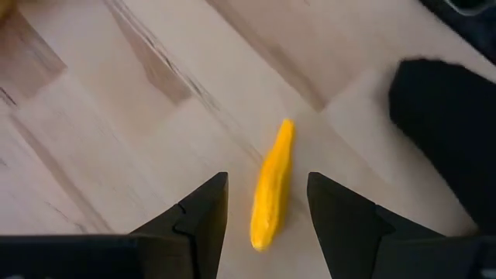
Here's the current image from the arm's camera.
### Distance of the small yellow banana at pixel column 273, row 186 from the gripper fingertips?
1.4 cm

